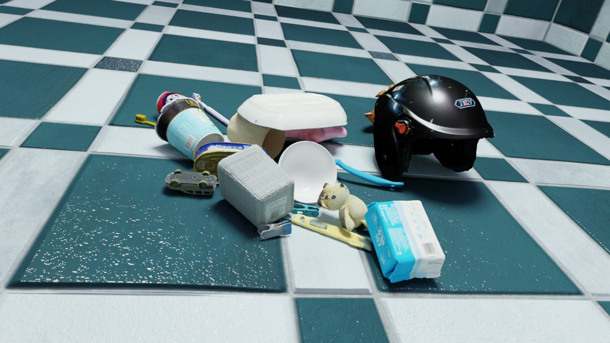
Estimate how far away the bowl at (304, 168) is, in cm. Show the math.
Edges: (307, 141), (307, 203)
True span ≈ 12.1 cm
Span in the image = 203 - 141 = 62 px
Focal length ≈ 440 px
Distance from the camera = focal length · true span / span in the image = 440 · 12.1 / 62 = 85.9 cm
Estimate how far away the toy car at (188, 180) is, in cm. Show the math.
Edges: (165, 180), (217, 184)
True span ≈ 9.5 cm
Span in the image = √((217 - 165)² + (184 - 180)²) = 52 px
Distance from the camera = focal length · true span / span in the image = 440 · 9.5 / 52 = 80.4 cm
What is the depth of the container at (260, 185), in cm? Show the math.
Edges: (224, 158), (283, 217)
True span ≈ 14.5 cm
Span in the image = √((283 - 224)² + (217 - 158)²) = 83 px
Distance from the camera = focal length · true span / span in the image = 440 · 14.5 / 83 = 76.9 cm
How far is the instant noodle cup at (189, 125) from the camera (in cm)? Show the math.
Edges: (159, 96), (200, 147)
True span ≈ 13.6 cm
Span in the image = √((200 - 159)² + (147 - 96)²) = 65 px
Distance from the camera = focal length · true span / span in the image = 440 · 13.6 / 65 = 92.1 cm
